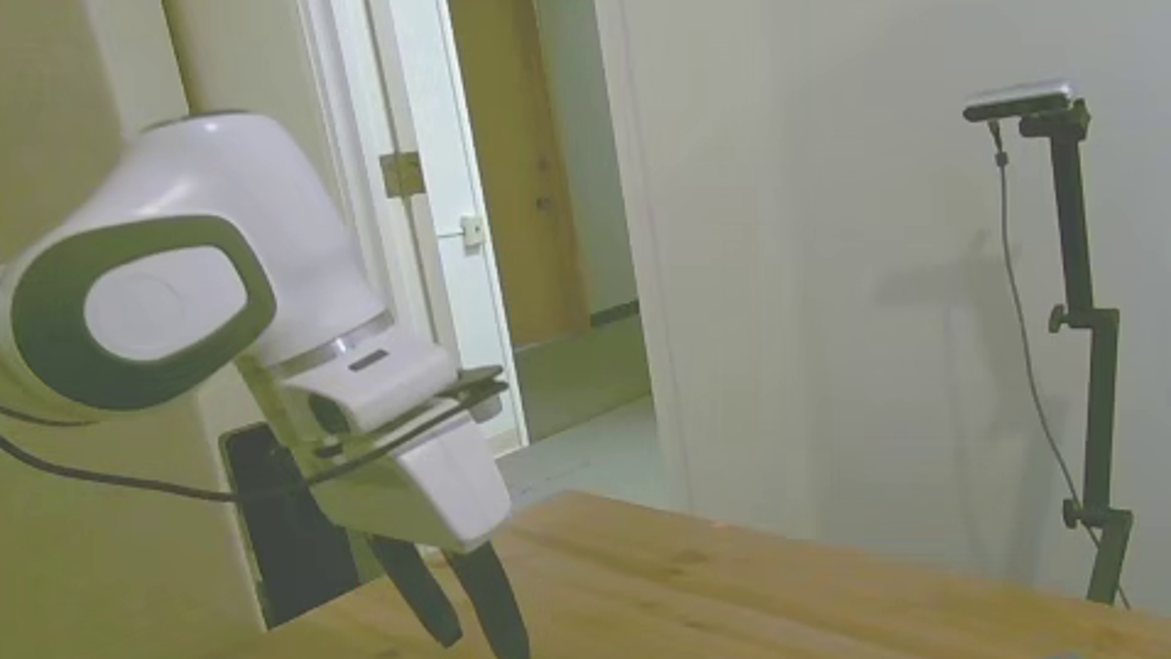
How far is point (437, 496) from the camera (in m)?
0.498
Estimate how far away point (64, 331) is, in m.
0.425
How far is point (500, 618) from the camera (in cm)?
57.3
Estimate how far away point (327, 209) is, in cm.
52.6
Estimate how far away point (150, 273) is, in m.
0.443
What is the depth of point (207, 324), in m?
0.459
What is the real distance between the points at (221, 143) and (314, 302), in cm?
9.0
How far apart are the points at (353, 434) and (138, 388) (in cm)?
10.4
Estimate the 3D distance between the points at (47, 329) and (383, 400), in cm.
14.6
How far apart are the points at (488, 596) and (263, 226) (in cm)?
23.9
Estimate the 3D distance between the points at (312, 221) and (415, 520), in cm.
17.2
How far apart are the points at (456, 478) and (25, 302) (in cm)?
20.6
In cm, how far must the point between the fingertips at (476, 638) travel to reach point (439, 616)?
4.1
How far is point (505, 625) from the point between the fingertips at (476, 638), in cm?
5.4
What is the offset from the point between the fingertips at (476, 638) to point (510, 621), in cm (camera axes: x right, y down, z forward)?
3.0, -2.1, -4.0
